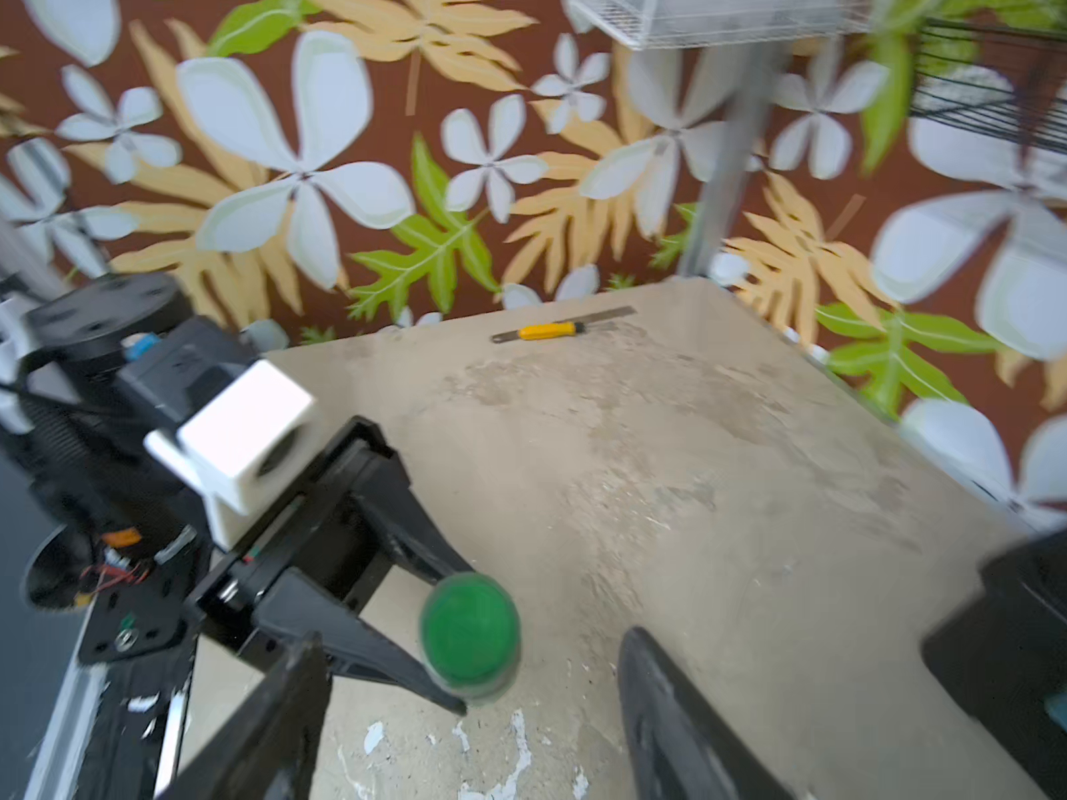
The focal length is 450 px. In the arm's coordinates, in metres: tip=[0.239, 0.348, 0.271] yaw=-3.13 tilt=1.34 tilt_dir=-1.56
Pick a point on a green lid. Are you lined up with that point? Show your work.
Green lid: pixel (470, 629)
Spot straight below the gripper: below the image
Gap right in the image ~ -0.001 m
Gap up in the image ~ 0.025 m
Image right, in the arm's axes = (cos(yaw), sin(yaw)) = (cos(-3.13), sin(-3.13)) = (-1.000, -0.012)
Image up, in the arm's axes = (-sin(yaw), cos(yaw)) = (0.012, -1.000)
Move = gap right * image right + gap up * image up = -0.001 * (-1.000, -0.012) + 0.025 * (0.012, -1.000) = (0.001, -0.025) m
New position = tip + move = (0.239, 0.348) + (0.001, -0.025) = (0.240, 0.323) m
Length of the move = sqrt(0.001**2 + (-0.025)**2) = 0.025 m
Lined up (within 0.02 m)? 0.025 >= 0.02, so no
